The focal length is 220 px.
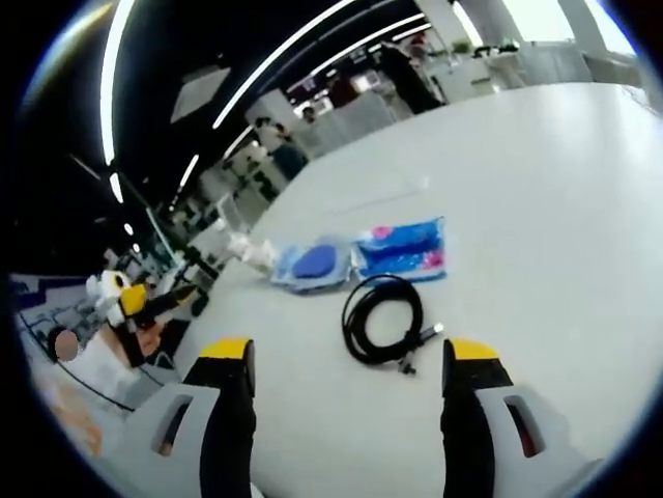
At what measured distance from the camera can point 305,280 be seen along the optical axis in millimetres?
386

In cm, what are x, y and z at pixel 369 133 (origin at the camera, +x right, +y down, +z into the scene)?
(13.8, -55.9, 101.7)

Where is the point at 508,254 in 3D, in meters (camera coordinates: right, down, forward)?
(0.195, 0.014, 0.204)

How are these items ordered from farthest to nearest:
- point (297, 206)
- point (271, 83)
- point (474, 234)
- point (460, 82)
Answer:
point (271, 83)
point (460, 82)
point (297, 206)
point (474, 234)

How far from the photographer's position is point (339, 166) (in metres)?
0.81

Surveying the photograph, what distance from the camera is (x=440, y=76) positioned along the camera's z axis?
1970 millimetres

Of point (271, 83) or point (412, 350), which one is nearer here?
point (412, 350)

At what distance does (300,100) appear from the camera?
3133 millimetres

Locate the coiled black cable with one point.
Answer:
[382,319]

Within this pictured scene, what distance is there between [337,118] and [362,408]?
119.6cm

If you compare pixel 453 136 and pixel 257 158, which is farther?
pixel 257 158

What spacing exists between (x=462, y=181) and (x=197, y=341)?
2.522ft

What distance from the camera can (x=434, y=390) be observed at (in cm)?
15.7

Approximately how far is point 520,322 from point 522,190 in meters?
0.21

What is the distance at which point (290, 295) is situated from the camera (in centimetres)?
39.4

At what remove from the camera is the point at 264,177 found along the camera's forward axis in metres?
4.28

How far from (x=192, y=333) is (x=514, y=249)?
83.3cm

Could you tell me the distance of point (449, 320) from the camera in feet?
0.66
